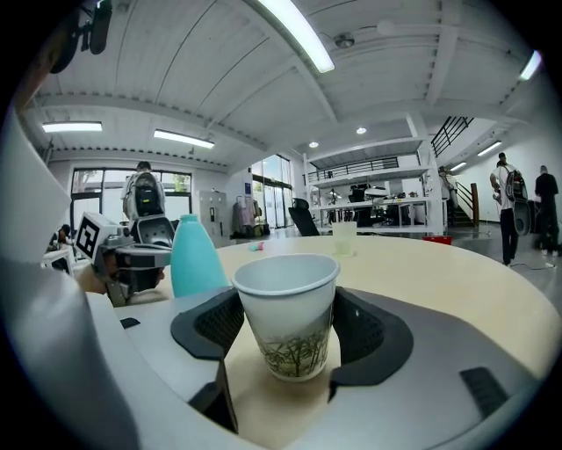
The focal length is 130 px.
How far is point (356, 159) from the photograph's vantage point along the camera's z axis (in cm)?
212.9

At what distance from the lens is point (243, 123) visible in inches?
90.52

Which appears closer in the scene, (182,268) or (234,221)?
(182,268)

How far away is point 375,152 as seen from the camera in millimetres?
1781

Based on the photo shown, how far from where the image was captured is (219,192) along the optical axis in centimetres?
374.5

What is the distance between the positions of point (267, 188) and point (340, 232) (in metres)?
5.631

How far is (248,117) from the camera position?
213.2cm

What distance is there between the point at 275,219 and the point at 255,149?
3.244m

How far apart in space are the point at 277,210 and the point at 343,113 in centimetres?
440.9

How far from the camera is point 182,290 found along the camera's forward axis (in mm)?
137

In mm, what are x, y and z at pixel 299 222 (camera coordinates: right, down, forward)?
(148, -14, 1560)

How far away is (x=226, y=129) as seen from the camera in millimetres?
2304

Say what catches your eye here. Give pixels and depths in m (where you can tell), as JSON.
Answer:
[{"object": "bottle", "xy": [195, 259], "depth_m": 0.145}, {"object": "cup", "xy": [291, 330]}]

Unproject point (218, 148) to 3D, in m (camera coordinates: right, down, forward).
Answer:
(-1.863, -2.049, 3.099)

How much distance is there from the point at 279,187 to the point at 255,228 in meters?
2.236

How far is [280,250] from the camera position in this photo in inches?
20.93

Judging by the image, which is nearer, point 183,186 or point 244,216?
point 183,186

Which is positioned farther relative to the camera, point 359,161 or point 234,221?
point 234,221
